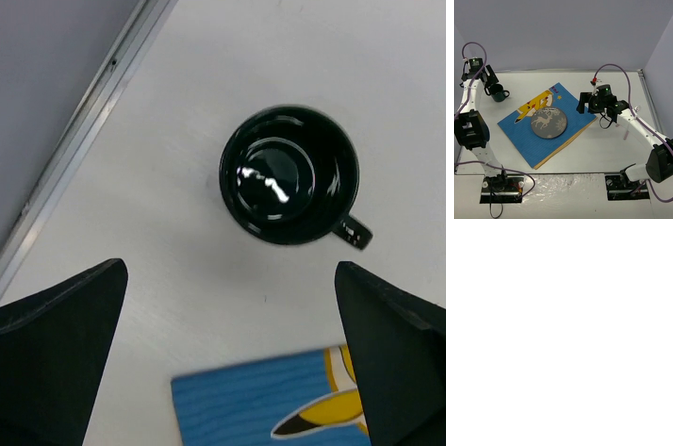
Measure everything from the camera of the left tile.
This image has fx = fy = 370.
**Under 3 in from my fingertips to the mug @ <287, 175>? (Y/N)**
N

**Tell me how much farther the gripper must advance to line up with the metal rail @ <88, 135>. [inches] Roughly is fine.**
about 7 in

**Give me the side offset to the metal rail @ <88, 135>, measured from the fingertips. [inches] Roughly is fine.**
left: 5 in

